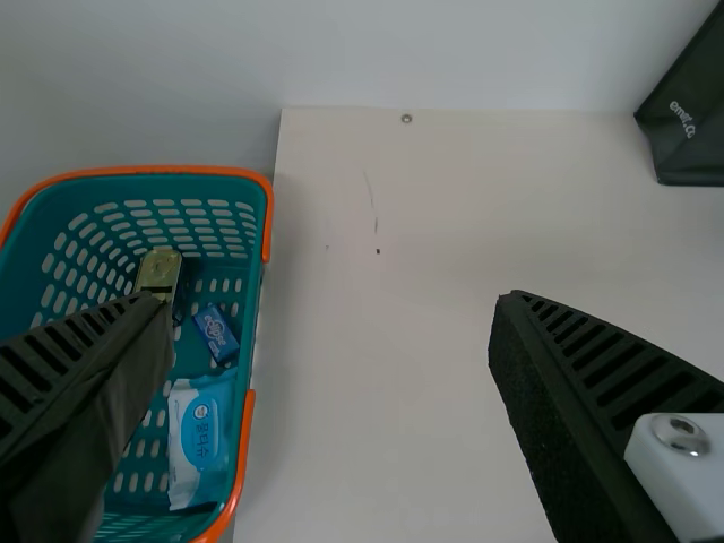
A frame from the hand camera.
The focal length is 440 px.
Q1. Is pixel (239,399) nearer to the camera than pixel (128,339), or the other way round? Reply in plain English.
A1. Pixel (128,339) is nearer the lens.

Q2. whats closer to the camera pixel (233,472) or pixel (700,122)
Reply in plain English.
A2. Pixel (233,472), I think.

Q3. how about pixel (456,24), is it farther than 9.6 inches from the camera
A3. Yes

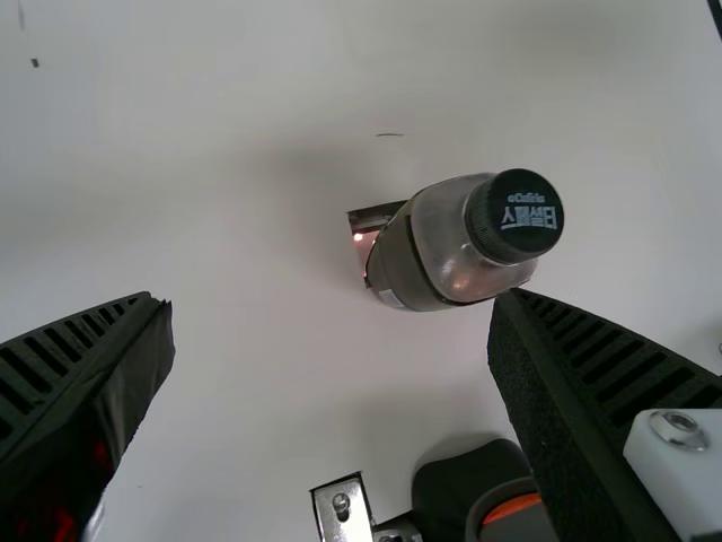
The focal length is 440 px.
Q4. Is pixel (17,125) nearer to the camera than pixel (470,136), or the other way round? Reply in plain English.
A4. Pixel (17,125) is nearer the lens.

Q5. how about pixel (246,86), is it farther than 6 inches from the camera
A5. Yes

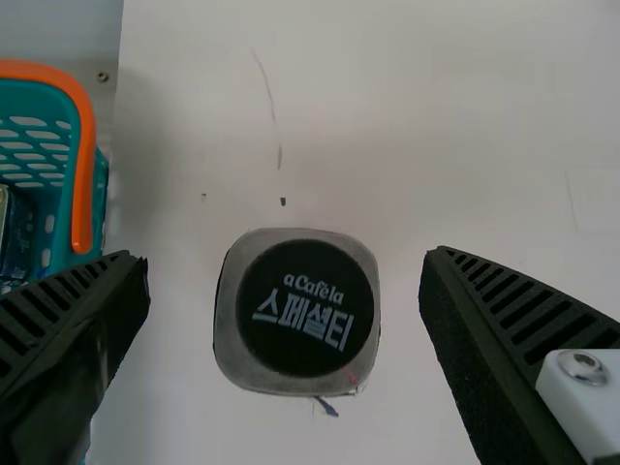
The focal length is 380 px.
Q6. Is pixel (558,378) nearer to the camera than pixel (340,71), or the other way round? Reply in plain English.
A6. Pixel (558,378) is nearer the lens.

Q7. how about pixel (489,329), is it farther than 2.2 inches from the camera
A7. Yes

